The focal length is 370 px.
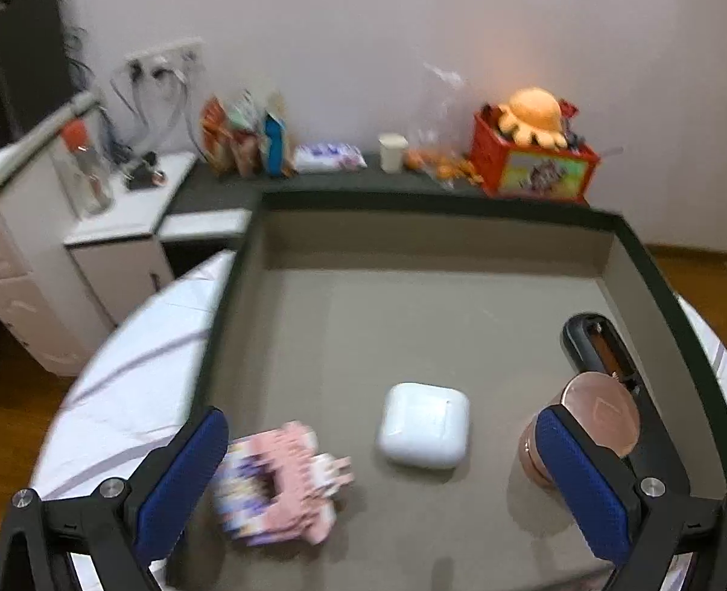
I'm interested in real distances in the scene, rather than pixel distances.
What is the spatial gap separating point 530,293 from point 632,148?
1.289m

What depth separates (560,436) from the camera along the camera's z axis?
8.8 cm

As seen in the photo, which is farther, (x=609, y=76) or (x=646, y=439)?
(x=609, y=76)

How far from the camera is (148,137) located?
0.945m

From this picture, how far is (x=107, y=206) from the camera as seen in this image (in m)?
0.816

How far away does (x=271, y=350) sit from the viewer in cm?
22.1

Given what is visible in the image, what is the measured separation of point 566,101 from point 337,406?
1.183 meters

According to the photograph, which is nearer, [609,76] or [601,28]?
[601,28]

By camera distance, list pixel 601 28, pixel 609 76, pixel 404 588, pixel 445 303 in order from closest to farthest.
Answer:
pixel 404 588 → pixel 445 303 → pixel 601 28 → pixel 609 76

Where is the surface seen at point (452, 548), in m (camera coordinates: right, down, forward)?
(0.042, 0.122, 0.145)

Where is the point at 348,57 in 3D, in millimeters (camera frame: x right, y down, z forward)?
(-46, -638, 849)

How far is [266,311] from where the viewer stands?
0.240m

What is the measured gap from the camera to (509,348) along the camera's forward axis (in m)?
0.225

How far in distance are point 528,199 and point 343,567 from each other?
26.1 cm

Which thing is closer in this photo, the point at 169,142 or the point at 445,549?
the point at 445,549

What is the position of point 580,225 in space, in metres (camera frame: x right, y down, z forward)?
(0.170, -0.056, 0.254)

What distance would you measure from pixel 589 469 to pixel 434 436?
10.2cm

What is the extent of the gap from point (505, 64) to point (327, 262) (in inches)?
38.01

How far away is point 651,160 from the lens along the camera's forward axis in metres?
1.063

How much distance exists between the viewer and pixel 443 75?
779 mm

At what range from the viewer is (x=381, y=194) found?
0.246 meters

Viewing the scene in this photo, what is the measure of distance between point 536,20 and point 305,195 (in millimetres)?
1009

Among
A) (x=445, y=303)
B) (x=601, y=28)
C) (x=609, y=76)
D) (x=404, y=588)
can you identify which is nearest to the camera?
(x=404, y=588)
